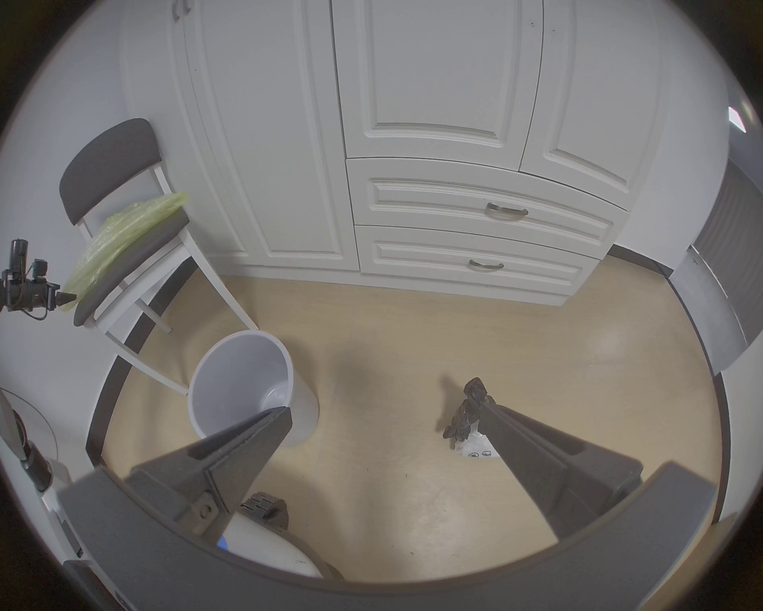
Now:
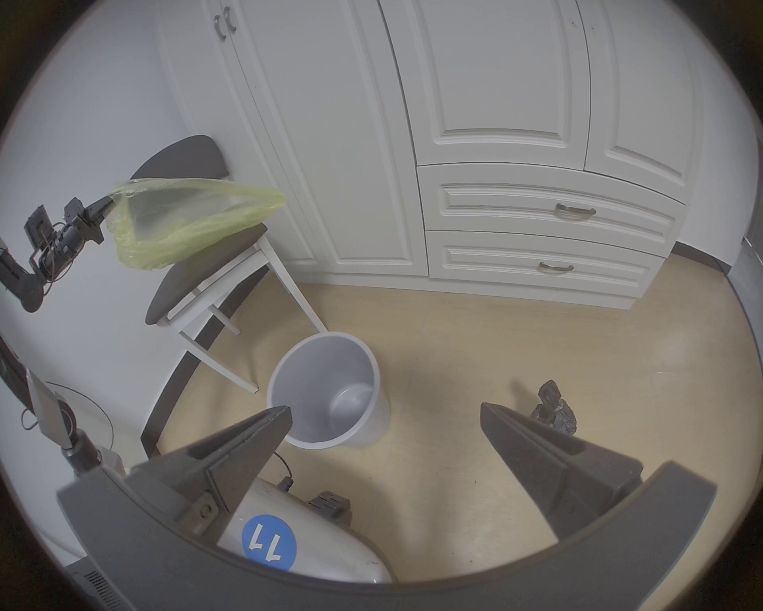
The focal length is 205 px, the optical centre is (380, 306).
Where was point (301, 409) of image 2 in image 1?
[228, 410]
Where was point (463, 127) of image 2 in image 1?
[396, 121]
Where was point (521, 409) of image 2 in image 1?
[450, 402]
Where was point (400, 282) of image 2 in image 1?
[332, 276]
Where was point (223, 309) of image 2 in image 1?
[153, 306]
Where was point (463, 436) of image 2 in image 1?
[392, 431]
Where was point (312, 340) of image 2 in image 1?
[229, 340]
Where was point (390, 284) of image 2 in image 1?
[322, 278]
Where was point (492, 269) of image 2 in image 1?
[423, 266]
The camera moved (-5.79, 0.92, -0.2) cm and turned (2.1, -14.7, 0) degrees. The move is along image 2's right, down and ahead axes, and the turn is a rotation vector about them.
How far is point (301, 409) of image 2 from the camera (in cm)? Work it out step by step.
Same point in image 1: (228, 410)
Lens distortion: too large to triangulate
Depth by eye ≈ 43.2 cm
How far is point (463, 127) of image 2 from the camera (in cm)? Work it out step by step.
Same point in image 1: (396, 121)
Lens distortion: too large to triangulate
Depth by eye ≈ 33.1 cm
